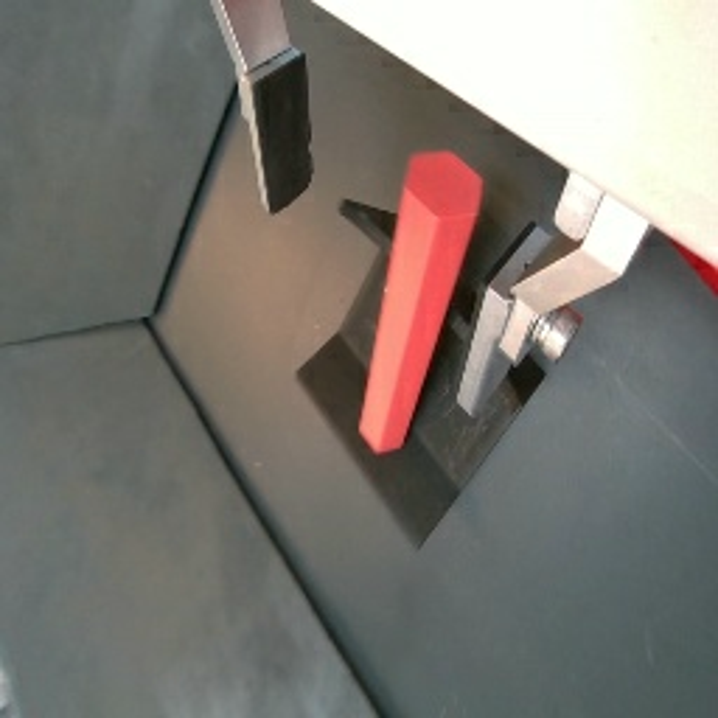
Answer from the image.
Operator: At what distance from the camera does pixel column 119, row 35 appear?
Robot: About 33.0 cm.
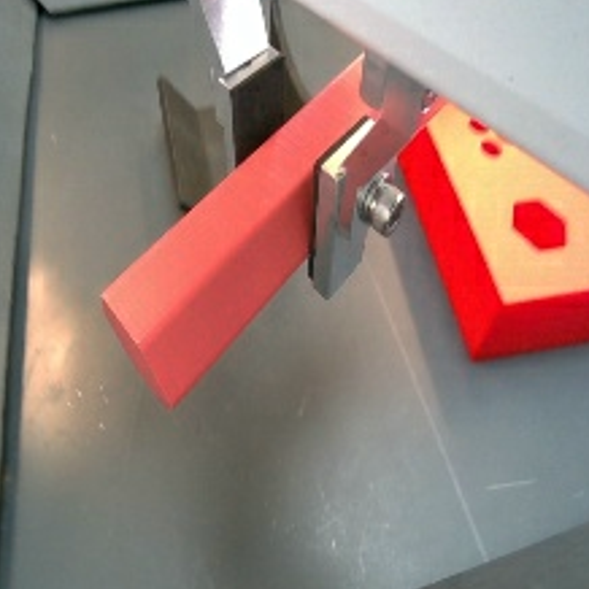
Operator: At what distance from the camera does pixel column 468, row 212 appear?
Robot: About 27.4 cm.
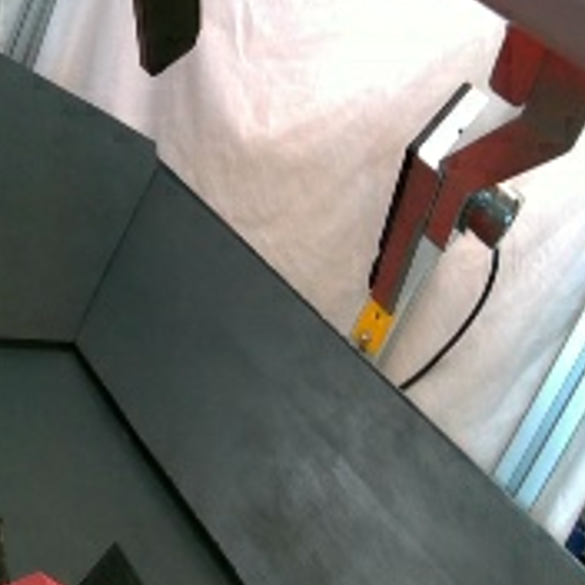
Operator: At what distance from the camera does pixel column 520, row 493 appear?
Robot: About 51.3 cm.
